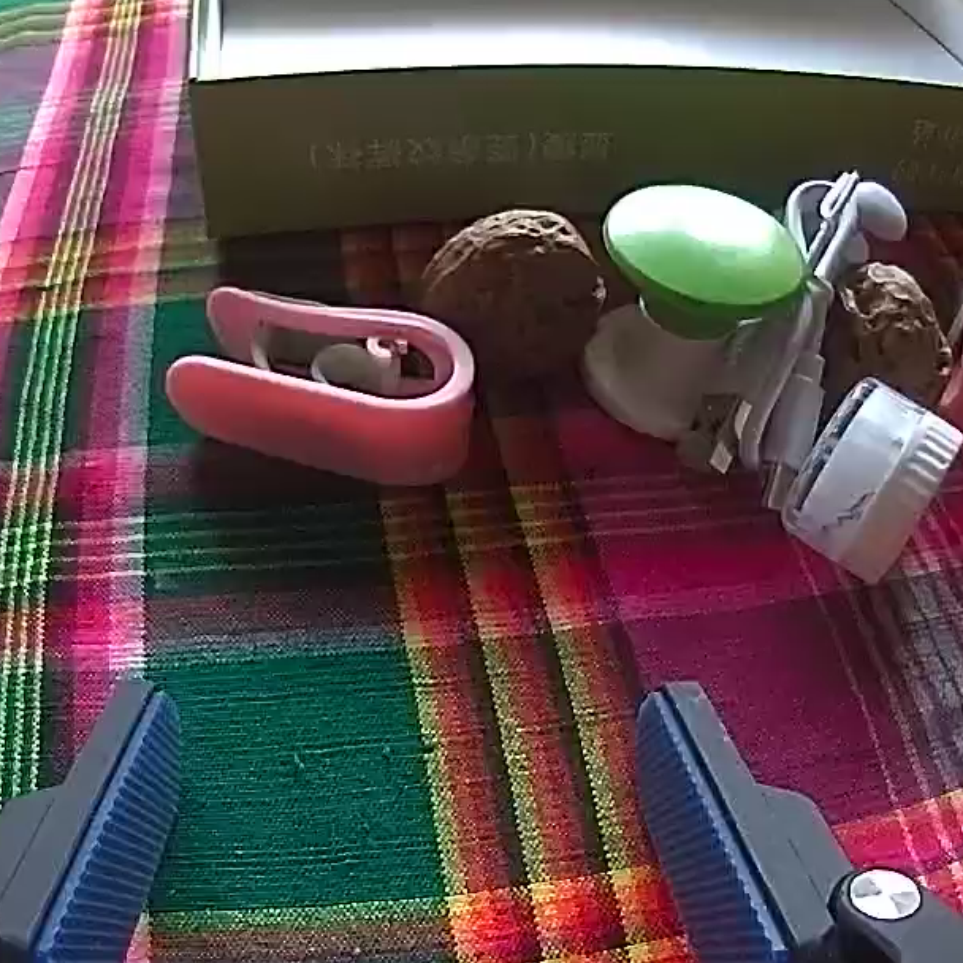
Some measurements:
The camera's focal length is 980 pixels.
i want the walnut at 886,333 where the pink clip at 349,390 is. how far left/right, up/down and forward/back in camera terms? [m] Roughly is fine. left 0.09, down 0.01 and back 0.00
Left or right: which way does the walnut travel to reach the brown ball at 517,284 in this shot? left
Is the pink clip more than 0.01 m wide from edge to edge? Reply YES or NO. YES
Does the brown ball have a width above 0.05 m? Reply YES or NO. NO
